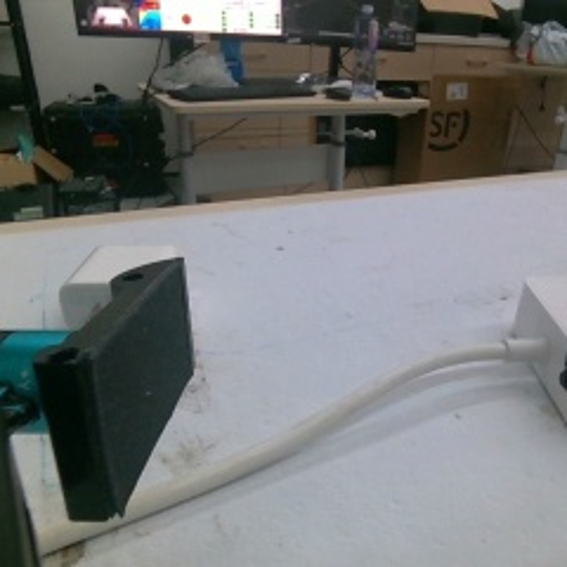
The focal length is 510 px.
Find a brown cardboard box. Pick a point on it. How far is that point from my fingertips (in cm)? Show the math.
Where the fingertips would meet: pixel (379, 317), depth ≈ 11.4 cm
Brown cardboard box: pixel (452, 135), depth ≈ 265.0 cm
Forward = object depth - fingertip depth = 265.0 - 11.4 = 253.6 cm
Right of the fingertips ≈ 59.3 cm
Down from the fingertips ≈ -77.2 cm
Straight-line distance = √(forward² + right² + down²) = √(253.6² + 59.3² + (-77.2)²) = 271.6 cm
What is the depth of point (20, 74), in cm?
253.1
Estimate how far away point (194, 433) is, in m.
0.189
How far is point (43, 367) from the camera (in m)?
0.065
